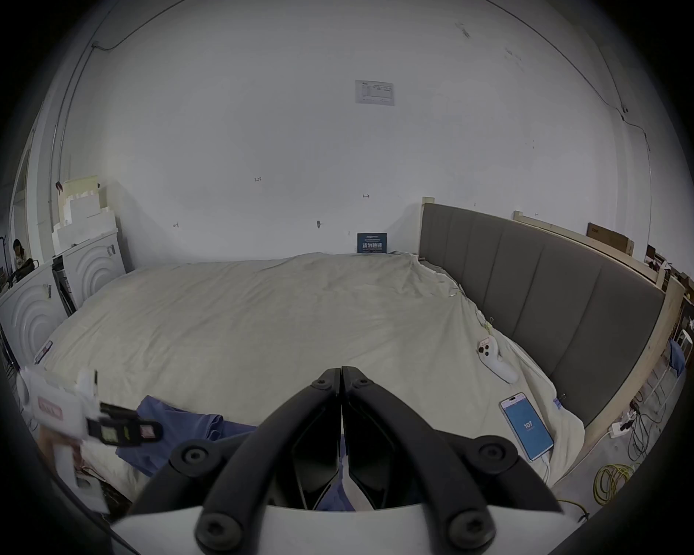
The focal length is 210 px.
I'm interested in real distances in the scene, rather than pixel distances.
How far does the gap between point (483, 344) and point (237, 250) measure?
1303mm

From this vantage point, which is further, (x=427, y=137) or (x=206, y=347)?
(x=427, y=137)

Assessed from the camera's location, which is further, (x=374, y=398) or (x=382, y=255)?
(x=382, y=255)

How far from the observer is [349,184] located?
1090mm

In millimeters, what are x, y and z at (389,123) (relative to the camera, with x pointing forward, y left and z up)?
(958, -240, 870)

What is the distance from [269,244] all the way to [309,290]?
0.589 metres

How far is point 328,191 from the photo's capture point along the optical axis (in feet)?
3.600

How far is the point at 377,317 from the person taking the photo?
588 millimetres

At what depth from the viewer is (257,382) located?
1.248 ft

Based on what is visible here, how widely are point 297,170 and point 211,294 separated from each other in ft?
2.542

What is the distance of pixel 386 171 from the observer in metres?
1.072

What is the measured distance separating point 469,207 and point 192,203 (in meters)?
1.782

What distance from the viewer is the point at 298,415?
0.204 ft

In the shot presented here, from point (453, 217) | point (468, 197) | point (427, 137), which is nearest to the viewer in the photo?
point (453, 217)

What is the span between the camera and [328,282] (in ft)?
2.676

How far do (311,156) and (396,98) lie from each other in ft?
2.029

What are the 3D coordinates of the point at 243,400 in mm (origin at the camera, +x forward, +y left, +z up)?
(337, 207, -245)

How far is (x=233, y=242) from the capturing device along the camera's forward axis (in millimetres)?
1157

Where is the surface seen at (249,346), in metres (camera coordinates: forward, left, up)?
(0.478, 0.249, -0.176)

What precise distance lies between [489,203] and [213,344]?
166.2 centimetres

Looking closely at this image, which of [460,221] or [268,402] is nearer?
[268,402]

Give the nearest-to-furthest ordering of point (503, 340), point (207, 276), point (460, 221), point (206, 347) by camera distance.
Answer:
point (503, 340), point (206, 347), point (460, 221), point (207, 276)

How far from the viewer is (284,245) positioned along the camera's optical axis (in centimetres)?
119.6
